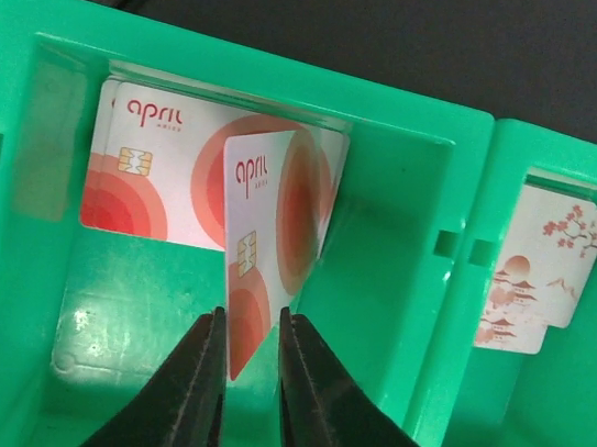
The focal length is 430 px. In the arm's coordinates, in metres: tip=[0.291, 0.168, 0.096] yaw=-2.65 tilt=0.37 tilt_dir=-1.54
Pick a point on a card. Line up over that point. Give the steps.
Card: pixel (551, 244)
Going straight down, the gripper lands at: (249, 325)
Offset right in the picture ≈ 0.137 m
Offset up in the picture ≈ -0.001 m
Picture right, in the arm's axes = (cos(yaw), sin(yaw)) = (cos(-2.65), sin(-2.65)) = (-0.882, -0.472)
Picture up, in the arm's axes = (-sin(yaw), cos(yaw)) = (0.472, -0.882)
Move = offset right · picture right + offset up · picture up = 0.137 · (-0.882, -0.472) + (-0.001) · (0.472, -0.882) = (-0.121, -0.064) m
Goal = tip + move = (0.291, 0.168) + (-0.121, -0.064) = (0.170, 0.104) m
Length of the move = √((-0.121)² + (-0.064)²) = 0.137 m
Lined up before the move (within 0.02 m)? 0.137 ≥ 0.02, so no
